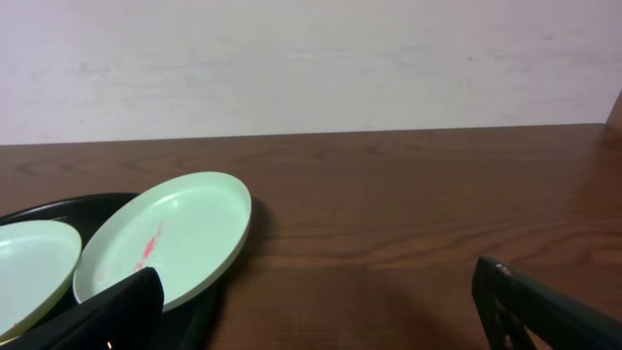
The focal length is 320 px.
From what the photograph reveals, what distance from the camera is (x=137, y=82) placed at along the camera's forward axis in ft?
1.87

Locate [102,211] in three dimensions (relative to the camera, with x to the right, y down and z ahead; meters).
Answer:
(-0.262, 0.048, 0.399)

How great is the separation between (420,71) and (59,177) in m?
0.64

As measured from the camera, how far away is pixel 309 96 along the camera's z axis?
1.900 ft

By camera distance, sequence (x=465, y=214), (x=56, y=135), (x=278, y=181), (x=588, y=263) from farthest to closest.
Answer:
(x=56, y=135) > (x=278, y=181) > (x=465, y=214) > (x=588, y=263)

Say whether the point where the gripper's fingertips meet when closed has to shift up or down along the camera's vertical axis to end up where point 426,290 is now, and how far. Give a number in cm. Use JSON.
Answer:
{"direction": "down", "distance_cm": 7.3}

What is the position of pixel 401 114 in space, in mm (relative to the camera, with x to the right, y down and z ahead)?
(177, -112, 595)

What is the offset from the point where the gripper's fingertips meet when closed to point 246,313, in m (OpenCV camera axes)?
(-0.055, 0.089, 0.184)

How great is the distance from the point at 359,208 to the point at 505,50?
0.40 metres

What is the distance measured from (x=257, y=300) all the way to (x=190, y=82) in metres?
0.43

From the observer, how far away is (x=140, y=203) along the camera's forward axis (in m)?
0.37

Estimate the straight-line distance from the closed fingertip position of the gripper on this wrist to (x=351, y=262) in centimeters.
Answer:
24.1

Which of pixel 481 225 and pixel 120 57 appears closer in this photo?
pixel 481 225

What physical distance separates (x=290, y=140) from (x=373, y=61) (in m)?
0.20

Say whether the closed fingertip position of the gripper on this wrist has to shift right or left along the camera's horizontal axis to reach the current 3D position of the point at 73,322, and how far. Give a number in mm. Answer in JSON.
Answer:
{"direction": "left", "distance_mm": 48}

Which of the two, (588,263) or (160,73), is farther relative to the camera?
(160,73)

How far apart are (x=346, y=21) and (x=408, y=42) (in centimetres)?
11.1

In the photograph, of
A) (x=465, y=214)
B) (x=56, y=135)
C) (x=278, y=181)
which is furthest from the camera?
(x=56, y=135)

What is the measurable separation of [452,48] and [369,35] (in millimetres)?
143

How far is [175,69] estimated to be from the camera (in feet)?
1.83

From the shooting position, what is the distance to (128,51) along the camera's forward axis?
1.784 feet

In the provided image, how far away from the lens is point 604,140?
0.54 m

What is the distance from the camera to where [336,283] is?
303mm

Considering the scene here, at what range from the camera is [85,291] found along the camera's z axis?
0.943 feet

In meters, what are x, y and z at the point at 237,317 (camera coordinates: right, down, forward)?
(-0.062, 0.127, 0.277)

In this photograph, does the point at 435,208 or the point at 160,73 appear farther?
the point at 160,73

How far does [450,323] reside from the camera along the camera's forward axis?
0.857 feet
